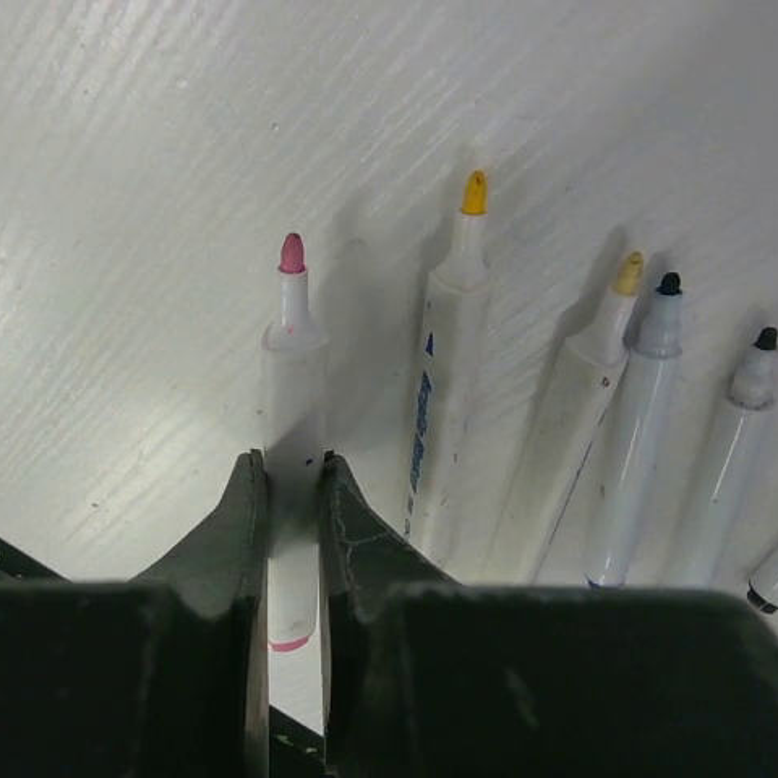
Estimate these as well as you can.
Which direction and how far sideways to align the fingertips with the white marker at (744,412)? A rough figure will do. right by 9 cm
What is the separation between the fingertips and the pink-tipped marker at (294,263)? A rough figure will do. ~6 cm
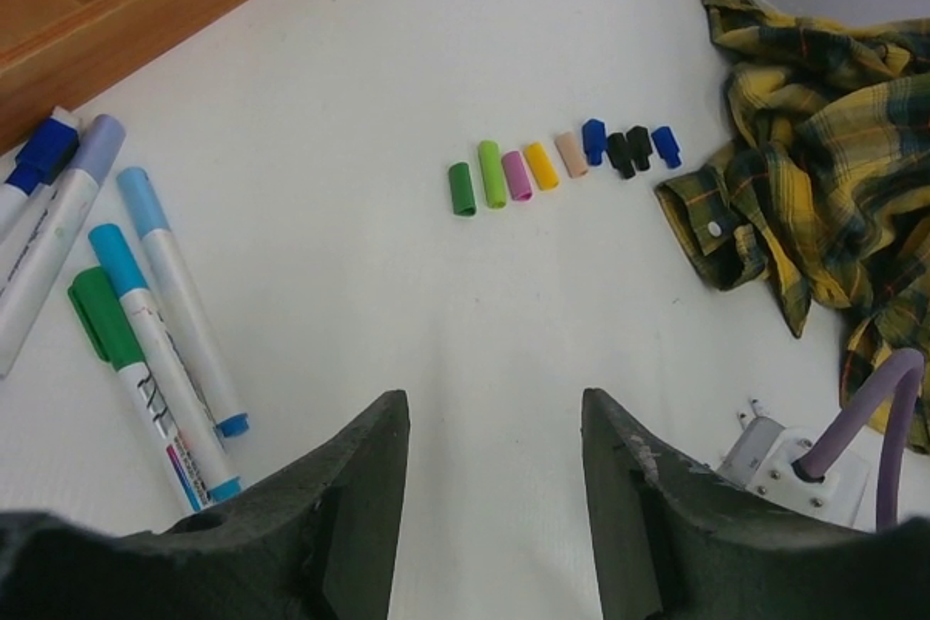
Which direction and how far sideways to align the fingertips with the white marker at (187,316)? A rough figure will do. left by 13 cm
What is the separation between the fingertips and the wooden tray at (84,17)? A rough figure will do. ~22 cm
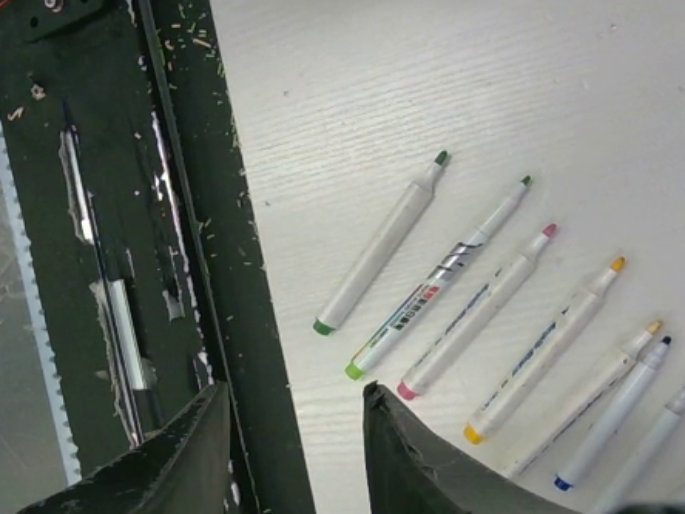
Which direction and how far sideways to align the fingertips with the white marker at (579,307)? A rough figure will do. right by 13 cm
